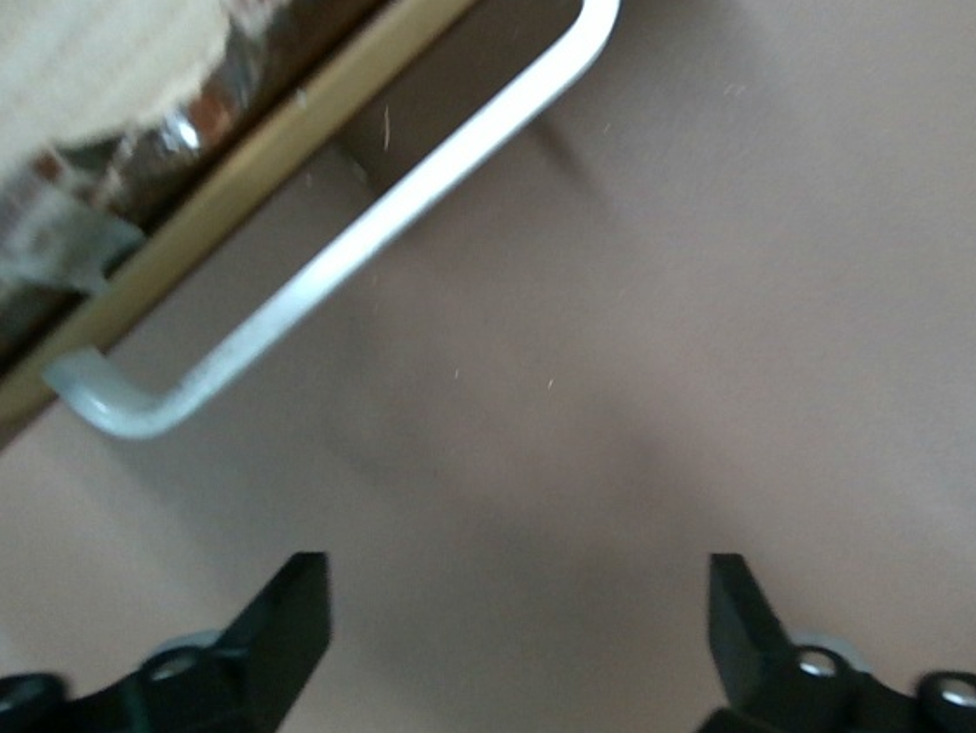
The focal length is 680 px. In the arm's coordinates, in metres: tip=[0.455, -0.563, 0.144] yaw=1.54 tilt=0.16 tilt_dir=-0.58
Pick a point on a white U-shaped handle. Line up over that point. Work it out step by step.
White U-shaped handle: pixel (374, 221)
Where the gripper would land: (567, 384)
Error right in the image ≈ -0.034 m
Error up in the image ≈ 0.086 m
Image right, in the arm's axes = (cos(yaw), sin(yaw)) = (cos(1.54), sin(1.54)) = (0.031, 1.000)
Image up, in the arm's axes = (-sin(yaw), cos(yaw)) = (-1.000, 0.031)
Move = error right × image right + error up × image up = -0.034 × (0.031, 1.000) + 0.086 × (-1.000, 0.031) = (-0.087, -0.031) m
Goal = tip + move = (0.455, -0.563) + (-0.087, -0.031) = (0.368, -0.594) m
Length of the move = √((-0.087)² + (-0.031)²) = 0.092 m
Lined up before the move (within 0.02 m)? 0.092 ≥ 0.02, so no
